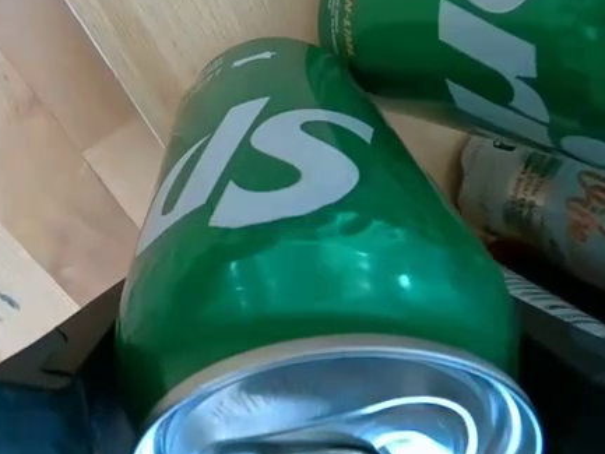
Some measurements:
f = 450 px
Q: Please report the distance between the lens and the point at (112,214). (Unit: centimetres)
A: 20.3
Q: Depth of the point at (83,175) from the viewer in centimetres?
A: 19.2
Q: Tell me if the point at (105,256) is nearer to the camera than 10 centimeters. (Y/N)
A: N
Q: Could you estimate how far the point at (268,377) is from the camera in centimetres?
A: 6.2
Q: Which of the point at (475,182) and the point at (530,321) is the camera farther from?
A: point at (475,182)
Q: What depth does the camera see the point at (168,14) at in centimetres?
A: 14.4
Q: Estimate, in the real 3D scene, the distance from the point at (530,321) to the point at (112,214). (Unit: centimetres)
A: 17.8
